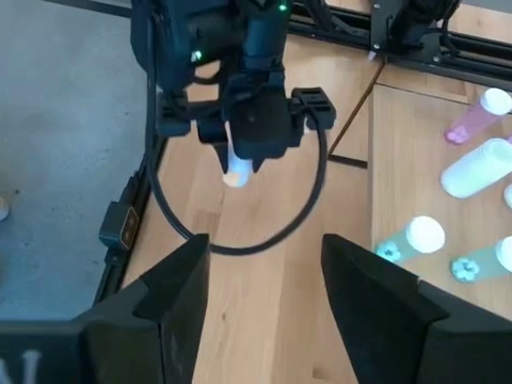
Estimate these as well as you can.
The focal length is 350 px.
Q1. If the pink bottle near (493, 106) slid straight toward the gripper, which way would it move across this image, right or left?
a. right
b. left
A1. b

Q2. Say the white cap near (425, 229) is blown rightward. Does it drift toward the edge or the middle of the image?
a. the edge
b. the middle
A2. a

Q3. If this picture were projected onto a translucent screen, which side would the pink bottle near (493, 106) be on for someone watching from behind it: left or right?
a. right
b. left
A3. b

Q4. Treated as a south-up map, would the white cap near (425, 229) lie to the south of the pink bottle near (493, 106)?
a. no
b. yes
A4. a

